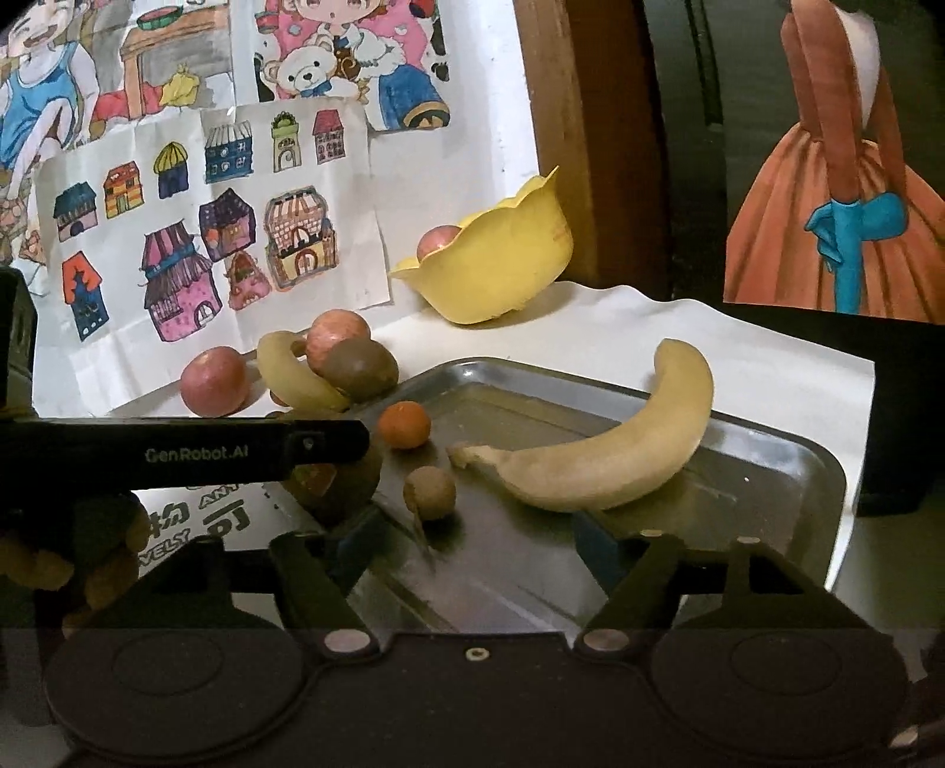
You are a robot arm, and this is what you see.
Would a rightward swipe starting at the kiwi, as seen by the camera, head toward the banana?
yes
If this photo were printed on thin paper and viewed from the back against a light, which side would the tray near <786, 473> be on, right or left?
left
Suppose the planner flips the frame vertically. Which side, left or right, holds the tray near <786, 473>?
right
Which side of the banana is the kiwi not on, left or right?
right
